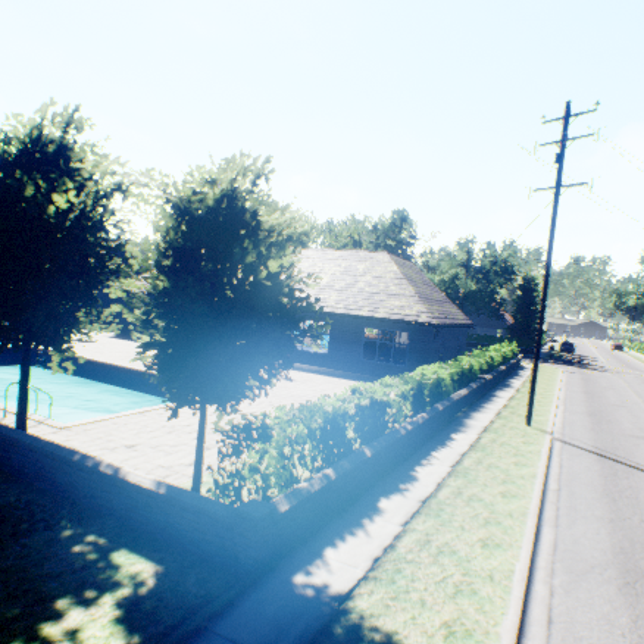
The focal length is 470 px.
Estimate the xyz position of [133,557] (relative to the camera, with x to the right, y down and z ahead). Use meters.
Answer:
(-2.79, 3.51, 6.95)

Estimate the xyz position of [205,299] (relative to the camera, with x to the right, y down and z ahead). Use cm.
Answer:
(-206, -40, 838)

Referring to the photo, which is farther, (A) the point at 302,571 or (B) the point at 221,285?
(B) the point at 221,285

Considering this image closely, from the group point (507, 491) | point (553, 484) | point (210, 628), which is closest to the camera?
point (210, 628)

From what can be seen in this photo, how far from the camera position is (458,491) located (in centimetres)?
1043

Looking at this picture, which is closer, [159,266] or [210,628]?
[210,628]

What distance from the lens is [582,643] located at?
19.5ft

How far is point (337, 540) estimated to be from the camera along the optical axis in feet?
25.6

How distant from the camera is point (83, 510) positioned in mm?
8220

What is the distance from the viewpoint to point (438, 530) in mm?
8500

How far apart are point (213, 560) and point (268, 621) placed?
64.6 inches

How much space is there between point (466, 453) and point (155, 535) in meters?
9.01

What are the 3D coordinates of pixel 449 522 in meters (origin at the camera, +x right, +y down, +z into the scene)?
(2.43, 3.82, 8.84)

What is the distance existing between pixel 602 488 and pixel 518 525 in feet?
14.4

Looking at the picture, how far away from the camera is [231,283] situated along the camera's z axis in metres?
8.06

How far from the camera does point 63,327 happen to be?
473 inches

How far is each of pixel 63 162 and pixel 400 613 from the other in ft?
39.0

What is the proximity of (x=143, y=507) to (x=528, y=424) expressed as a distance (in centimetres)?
1469

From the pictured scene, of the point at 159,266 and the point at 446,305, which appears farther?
the point at 446,305

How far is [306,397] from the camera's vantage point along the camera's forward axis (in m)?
19.5

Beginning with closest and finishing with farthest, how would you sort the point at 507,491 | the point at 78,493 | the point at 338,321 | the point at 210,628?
the point at 210,628, the point at 78,493, the point at 507,491, the point at 338,321

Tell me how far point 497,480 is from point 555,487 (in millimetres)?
1552

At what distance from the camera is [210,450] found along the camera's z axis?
11938 millimetres
